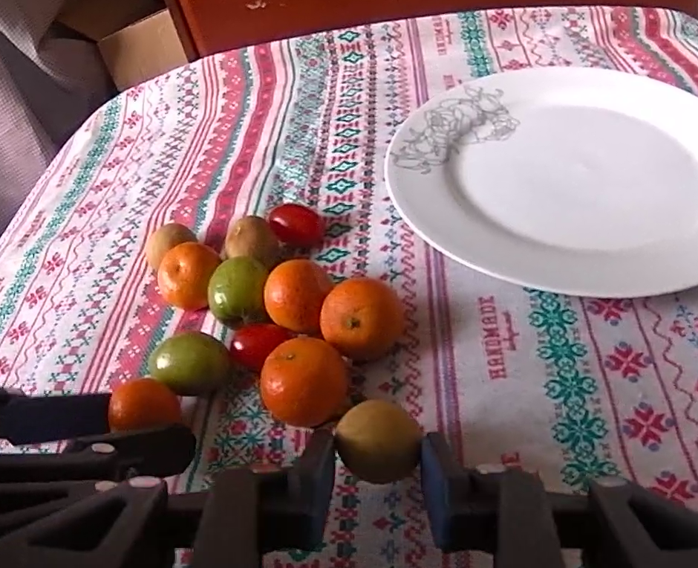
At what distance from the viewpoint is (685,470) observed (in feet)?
0.485

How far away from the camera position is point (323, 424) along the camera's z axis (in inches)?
7.79

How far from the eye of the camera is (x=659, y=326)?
19.2 centimetres

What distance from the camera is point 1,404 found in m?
0.168

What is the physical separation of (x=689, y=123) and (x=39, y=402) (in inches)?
13.78

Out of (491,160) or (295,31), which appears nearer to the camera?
(491,160)

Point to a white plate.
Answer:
(583, 179)

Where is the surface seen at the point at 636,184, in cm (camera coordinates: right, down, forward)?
(14.3, -5.2, 24.8)

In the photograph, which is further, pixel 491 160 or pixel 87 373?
pixel 491 160

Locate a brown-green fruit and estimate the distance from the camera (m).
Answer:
[378,441], 0.136 m

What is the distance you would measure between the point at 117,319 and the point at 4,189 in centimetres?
40.9

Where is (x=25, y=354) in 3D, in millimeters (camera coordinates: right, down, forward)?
(-182, 37, 271)

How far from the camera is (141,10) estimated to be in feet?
2.243

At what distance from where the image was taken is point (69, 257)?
326mm

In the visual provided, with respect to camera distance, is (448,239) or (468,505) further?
(448,239)

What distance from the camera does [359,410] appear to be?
0.469ft

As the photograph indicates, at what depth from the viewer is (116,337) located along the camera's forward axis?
0.264m

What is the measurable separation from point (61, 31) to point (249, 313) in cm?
50.3

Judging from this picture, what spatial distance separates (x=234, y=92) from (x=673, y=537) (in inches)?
16.74
